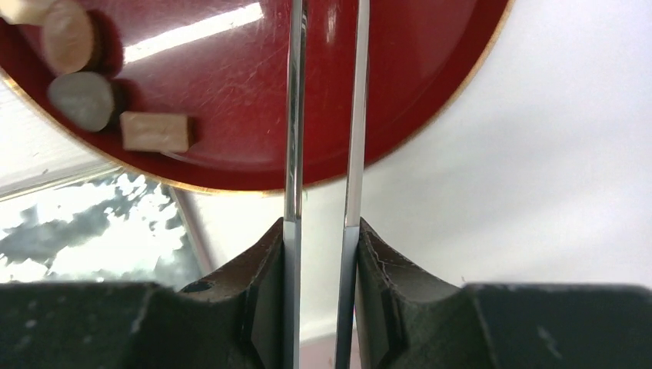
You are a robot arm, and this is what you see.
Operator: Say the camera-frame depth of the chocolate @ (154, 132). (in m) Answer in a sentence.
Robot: In camera coordinates, the chocolate @ (154, 132) has a depth of 0.190 m.
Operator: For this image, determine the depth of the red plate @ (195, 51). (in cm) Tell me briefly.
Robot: The red plate @ (195, 51) is at a depth of 19.7 cm.
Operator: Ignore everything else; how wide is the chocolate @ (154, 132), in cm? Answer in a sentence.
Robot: The real-world width of the chocolate @ (154, 132) is close to 2.1 cm.
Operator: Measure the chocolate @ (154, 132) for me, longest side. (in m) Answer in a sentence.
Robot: The span of the chocolate @ (154, 132) along its longest direction is 0.038 m.
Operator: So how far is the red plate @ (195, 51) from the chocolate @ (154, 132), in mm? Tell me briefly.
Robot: The red plate @ (195, 51) and the chocolate @ (154, 132) are 54 mm apart.
